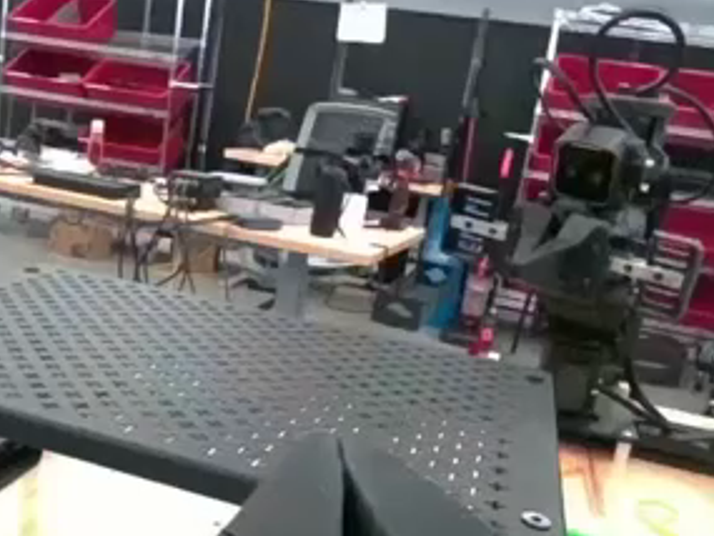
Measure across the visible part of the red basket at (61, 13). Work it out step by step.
True size ≈ 59.6 cm
Edge pixels: (17, 9), (114, 21)
Apparent size = √((114 − 17)² + (21 − 9)²) = 98 px
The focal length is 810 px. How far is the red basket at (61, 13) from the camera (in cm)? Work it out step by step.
Distance = focal length × true size / apparent size = 810 × 59.6 / 98 = 492.6 cm
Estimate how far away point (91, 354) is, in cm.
36.3
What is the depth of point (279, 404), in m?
0.337
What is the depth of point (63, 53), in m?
4.768
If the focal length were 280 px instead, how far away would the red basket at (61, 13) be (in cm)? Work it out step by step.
Distance = focal length × true size / apparent size = 280 × 59.6 / 98 = 170.3 cm
